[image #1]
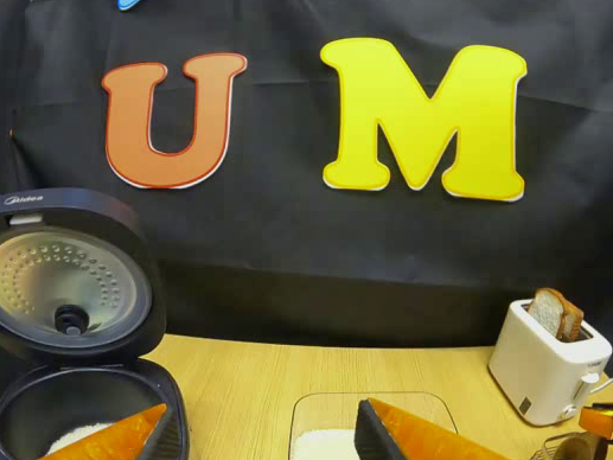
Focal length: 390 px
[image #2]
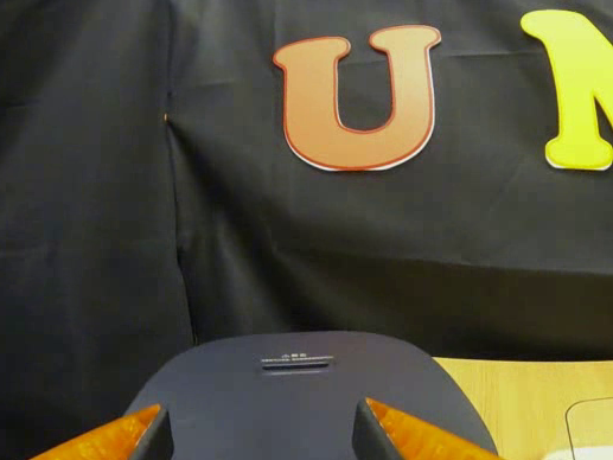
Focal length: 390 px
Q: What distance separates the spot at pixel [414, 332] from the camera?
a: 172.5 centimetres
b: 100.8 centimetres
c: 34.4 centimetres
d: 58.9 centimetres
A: d: 58.9 centimetres
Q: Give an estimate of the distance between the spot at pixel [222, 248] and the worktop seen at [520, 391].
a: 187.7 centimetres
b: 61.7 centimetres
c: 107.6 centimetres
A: b: 61.7 centimetres
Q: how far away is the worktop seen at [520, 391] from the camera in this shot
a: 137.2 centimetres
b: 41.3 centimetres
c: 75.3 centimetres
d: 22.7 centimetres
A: b: 41.3 centimetres
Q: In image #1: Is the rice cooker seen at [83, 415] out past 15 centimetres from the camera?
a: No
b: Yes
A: b: Yes
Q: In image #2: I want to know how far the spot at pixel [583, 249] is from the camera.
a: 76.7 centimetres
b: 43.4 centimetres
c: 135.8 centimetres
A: b: 43.4 centimetres
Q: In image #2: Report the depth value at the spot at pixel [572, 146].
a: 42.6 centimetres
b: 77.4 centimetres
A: a: 42.6 centimetres
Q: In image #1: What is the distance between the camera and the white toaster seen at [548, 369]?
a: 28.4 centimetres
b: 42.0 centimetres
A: b: 42.0 centimetres
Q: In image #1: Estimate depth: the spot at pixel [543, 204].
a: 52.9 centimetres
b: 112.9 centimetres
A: a: 52.9 centimetres
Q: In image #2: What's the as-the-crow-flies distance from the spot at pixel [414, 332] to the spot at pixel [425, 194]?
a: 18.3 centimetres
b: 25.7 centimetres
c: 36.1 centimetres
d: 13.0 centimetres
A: b: 25.7 centimetres
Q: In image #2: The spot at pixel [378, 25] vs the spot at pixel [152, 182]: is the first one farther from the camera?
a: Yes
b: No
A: b: No
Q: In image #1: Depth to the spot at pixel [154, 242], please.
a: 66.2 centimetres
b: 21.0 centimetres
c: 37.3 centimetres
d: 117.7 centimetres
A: a: 66.2 centimetres
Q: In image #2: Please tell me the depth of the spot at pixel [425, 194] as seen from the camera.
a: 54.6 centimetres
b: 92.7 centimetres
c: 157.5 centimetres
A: a: 54.6 centimetres
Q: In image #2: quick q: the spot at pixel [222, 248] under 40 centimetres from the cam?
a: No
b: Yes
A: a: No
